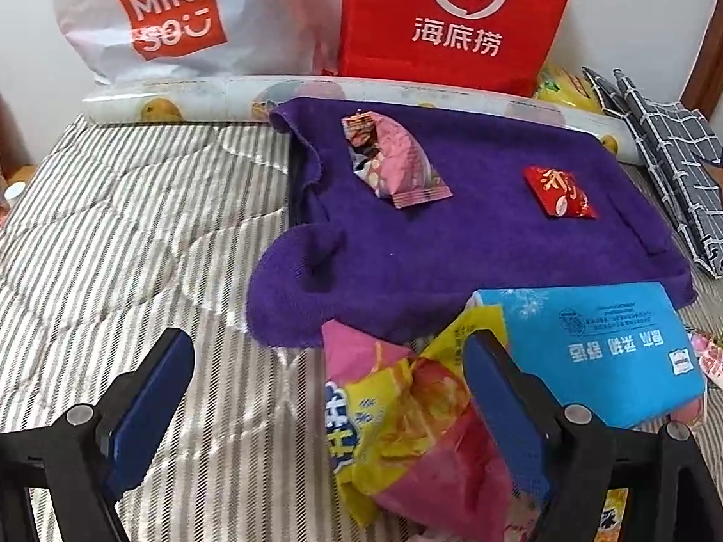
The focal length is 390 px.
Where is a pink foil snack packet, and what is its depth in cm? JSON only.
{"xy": [390, 160], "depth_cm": 26.5}
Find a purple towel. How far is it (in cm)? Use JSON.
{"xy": [383, 270], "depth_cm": 24.9}
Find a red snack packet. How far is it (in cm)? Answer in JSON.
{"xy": [557, 192], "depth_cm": 29.3}
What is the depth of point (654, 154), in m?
0.355
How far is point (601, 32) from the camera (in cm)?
44.5
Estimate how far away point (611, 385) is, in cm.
14.1
